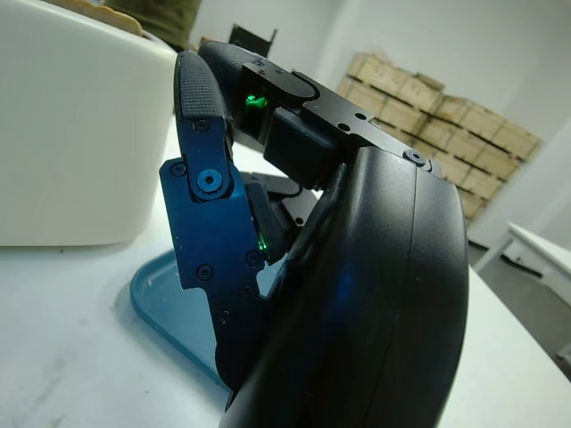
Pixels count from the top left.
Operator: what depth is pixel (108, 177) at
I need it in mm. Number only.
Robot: 201
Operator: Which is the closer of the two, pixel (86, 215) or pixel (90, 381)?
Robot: pixel (90, 381)
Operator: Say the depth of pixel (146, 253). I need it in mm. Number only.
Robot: 252
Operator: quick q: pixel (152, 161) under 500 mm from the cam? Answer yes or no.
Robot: yes
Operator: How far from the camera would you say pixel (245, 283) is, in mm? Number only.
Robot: 74
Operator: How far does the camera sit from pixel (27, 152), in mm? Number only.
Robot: 168
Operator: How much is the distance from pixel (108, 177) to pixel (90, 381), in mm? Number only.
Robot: 134
